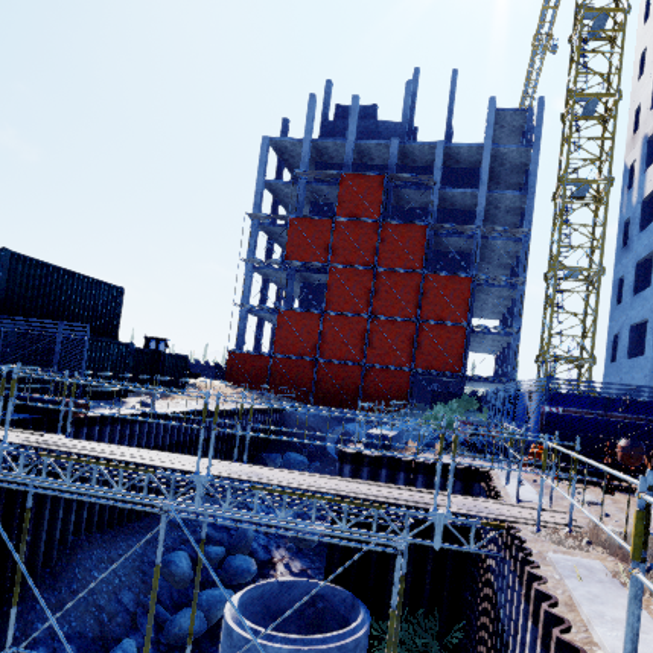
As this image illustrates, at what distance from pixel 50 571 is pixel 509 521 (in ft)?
43.8

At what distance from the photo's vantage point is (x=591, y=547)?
19.8 ft

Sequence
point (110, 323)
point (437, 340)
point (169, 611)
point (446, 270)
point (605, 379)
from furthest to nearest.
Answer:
1. point (446, 270)
2. point (437, 340)
3. point (605, 379)
4. point (110, 323)
5. point (169, 611)

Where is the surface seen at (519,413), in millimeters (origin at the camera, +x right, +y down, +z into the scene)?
(7075, 3161, 16875)

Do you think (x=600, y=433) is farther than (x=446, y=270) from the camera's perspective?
No

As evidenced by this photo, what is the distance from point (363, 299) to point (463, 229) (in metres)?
10.1

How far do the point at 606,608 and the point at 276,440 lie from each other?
27163 millimetres

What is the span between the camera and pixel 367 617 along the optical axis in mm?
11012

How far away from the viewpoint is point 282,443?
30.2 m

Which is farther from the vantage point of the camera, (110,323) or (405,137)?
(405,137)

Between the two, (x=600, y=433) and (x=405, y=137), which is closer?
(x=600, y=433)

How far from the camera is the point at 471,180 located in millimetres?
45838

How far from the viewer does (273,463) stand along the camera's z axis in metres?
27.2

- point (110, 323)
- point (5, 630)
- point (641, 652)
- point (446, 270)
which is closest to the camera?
point (641, 652)

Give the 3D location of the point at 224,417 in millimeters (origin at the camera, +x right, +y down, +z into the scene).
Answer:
(-4870, 4550, 24160)

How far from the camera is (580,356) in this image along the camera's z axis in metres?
25.5

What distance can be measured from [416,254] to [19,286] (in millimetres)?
28157

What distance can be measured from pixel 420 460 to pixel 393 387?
85.1 ft

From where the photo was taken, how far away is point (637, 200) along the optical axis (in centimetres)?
3101

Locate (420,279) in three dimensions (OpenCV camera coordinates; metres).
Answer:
(7.85, -3.74, 39.51)

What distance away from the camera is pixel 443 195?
43.3 m

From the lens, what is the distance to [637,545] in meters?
2.91

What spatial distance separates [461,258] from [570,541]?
40898mm
